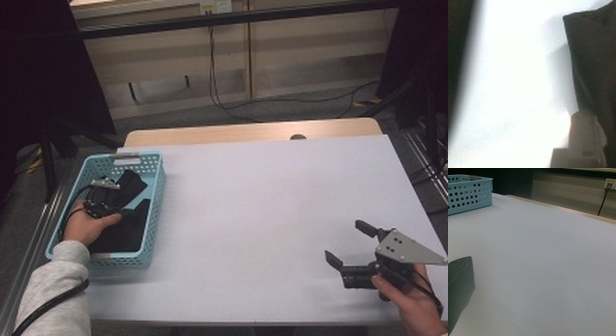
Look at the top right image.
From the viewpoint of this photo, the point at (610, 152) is 88 millimetres away.
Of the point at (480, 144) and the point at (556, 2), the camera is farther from the point at (556, 2).
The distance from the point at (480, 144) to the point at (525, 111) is 22 millimetres.
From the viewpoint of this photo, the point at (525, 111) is 125 millimetres away.
